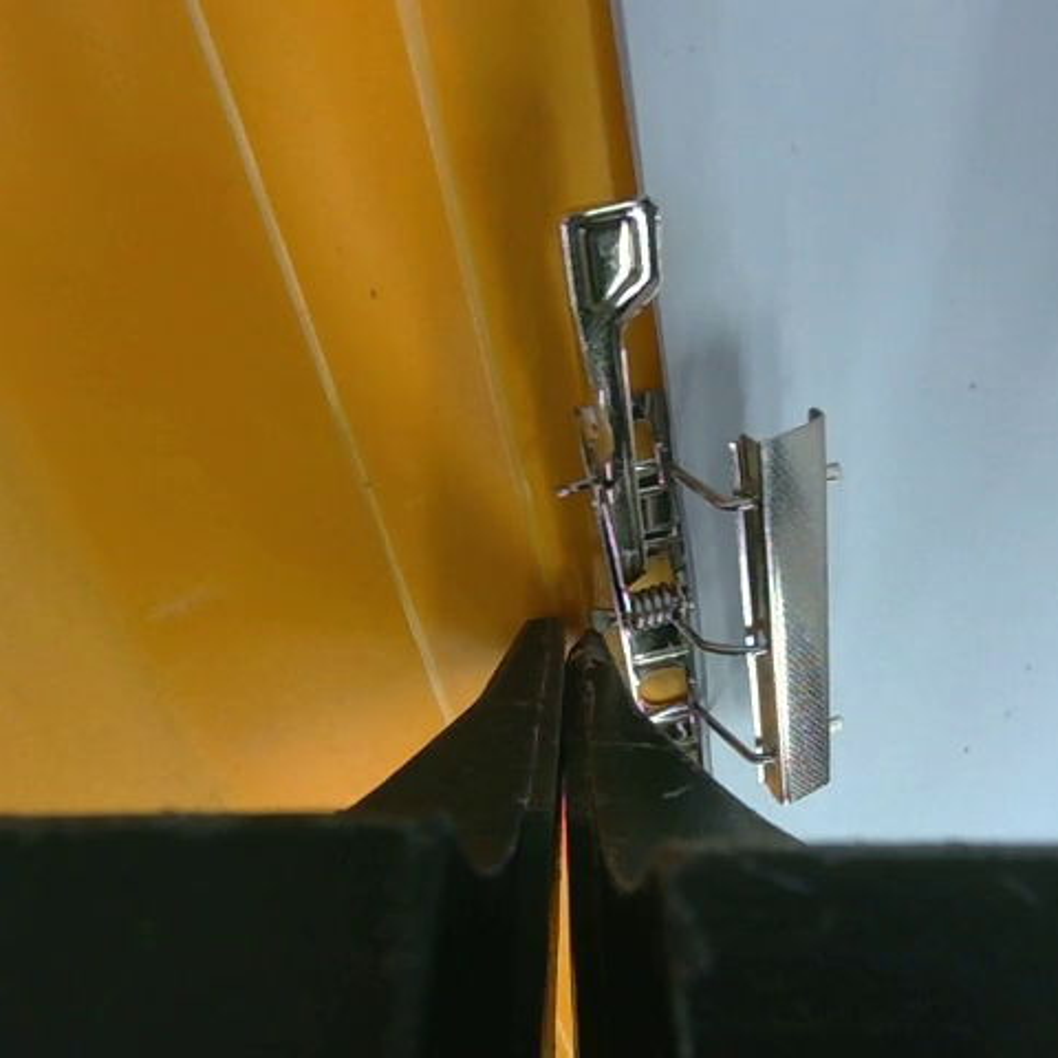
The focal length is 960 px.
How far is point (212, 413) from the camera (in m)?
0.115
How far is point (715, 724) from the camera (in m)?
0.162
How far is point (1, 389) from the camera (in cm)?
10.7
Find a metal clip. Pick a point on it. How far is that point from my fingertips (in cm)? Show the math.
Where the fingertips would meet: pixel (560, 653), depth ≈ 14.9 cm
Metal clip: pixel (631, 472), depth ≈ 12.9 cm
Forward = object depth − fingertip depth = 12.9 − 14.9 = -2.0 cm
Right of the fingertips ≈ 1.0 cm
Down from the fingertips ≈ -2.7 cm
Total distance = √(forward² + right² + down²) = √((-2.0)² + 1.0² + (-2.7)²) = 3.5 cm
